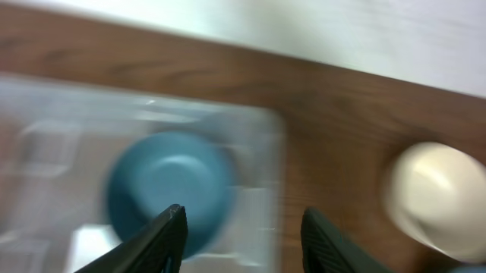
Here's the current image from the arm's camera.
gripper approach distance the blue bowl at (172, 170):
24 cm
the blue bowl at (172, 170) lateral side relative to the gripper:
left
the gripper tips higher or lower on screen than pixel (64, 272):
higher
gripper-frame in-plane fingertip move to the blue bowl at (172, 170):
10 cm left and 13 cm down
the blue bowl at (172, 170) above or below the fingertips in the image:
above
